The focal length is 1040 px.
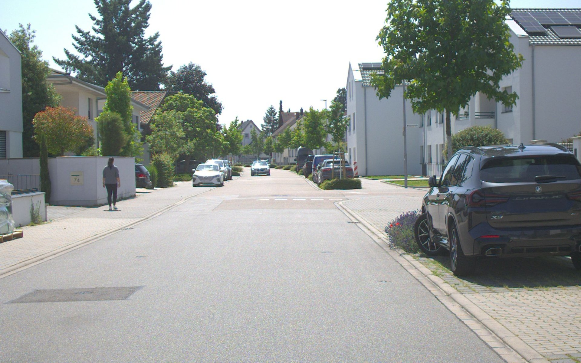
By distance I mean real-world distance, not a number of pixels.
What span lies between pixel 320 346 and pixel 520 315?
262 cm

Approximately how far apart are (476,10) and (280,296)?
809 cm

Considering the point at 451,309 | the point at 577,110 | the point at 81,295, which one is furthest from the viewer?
the point at 577,110

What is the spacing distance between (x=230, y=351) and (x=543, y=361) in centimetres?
246

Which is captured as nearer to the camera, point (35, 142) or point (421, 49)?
point (421, 49)

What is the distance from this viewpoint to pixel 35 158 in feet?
123

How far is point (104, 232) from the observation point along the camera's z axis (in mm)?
24632

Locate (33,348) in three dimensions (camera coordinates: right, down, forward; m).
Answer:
(-2.18, 1.44, 8.84)

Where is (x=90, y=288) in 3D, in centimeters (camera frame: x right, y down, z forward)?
(-251, 140, 1317)

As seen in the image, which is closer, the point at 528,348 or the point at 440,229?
the point at 528,348

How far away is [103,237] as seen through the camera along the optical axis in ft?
75.1

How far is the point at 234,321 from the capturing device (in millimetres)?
10055

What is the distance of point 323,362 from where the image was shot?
8.07 meters

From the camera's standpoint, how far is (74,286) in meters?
13.4

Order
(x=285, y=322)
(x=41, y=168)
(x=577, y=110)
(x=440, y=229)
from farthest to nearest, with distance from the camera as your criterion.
(x=577, y=110)
(x=41, y=168)
(x=440, y=229)
(x=285, y=322)

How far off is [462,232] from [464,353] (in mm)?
5198

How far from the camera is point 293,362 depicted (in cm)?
802

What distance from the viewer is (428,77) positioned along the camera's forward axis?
1819 centimetres

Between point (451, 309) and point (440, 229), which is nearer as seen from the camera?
point (451, 309)

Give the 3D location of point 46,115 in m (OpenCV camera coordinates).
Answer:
(-10.43, -2.66, 44.59)

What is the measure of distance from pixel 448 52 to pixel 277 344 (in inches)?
408

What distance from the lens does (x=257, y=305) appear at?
11204mm

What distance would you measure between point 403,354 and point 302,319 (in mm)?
2031
